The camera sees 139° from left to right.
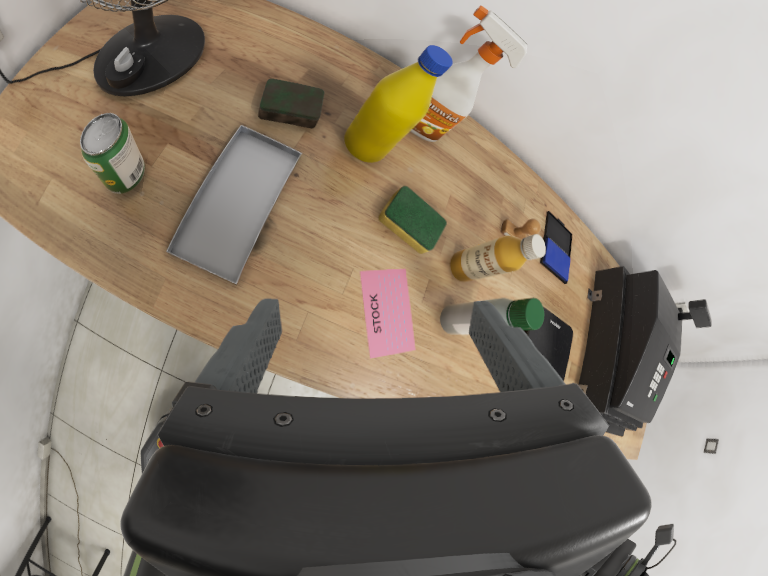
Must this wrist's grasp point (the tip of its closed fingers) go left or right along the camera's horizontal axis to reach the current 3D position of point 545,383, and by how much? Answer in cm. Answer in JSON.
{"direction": "right", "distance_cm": 6.0}

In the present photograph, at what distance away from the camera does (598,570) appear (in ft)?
0.712

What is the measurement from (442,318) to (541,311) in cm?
17.1

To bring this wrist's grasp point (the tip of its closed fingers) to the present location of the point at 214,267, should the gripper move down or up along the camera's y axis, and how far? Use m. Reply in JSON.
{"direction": "up", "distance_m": 0.042}

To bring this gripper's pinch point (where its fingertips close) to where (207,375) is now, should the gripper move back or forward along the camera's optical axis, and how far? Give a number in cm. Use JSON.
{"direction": "back", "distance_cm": 6.9}

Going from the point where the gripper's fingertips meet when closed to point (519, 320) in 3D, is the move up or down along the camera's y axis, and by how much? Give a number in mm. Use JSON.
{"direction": "down", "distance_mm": 25}

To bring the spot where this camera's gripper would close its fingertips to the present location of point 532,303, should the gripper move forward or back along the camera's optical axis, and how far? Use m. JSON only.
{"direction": "forward", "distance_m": 0.196}

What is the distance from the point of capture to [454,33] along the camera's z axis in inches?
17.15

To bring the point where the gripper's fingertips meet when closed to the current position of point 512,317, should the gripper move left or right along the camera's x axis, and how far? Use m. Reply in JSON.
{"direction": "right", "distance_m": 0.164}

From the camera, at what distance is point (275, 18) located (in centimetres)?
43.9

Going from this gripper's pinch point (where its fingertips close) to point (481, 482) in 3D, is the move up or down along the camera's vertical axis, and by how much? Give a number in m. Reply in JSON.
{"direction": "down", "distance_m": 0.022}

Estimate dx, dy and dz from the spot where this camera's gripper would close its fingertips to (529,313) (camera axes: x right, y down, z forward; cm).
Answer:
(18.0, 1.6, 19.2)

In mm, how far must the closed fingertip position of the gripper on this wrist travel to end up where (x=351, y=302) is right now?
287

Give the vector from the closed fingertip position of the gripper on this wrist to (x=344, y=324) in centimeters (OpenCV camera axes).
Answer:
(-5.2, 3.6, 27.5)

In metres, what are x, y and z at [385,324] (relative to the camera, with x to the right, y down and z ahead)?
(0.002, 0.054, 0.465)

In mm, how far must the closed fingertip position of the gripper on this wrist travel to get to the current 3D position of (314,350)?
277

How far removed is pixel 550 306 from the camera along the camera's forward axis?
646 mm

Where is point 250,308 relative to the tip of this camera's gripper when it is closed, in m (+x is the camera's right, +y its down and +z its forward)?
(-0.169, 0.011, 0.222)
